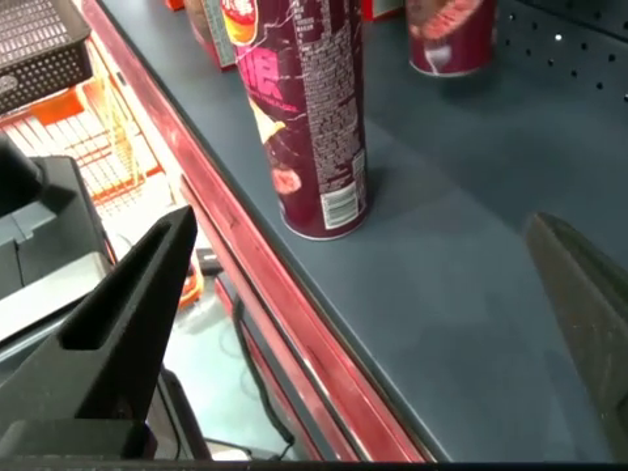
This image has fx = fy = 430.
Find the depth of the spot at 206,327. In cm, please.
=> 128.3cm
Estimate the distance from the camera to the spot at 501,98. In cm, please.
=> 37.6cm
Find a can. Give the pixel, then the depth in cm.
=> 309,118, 23.8cm
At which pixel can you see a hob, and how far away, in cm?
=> not in the image
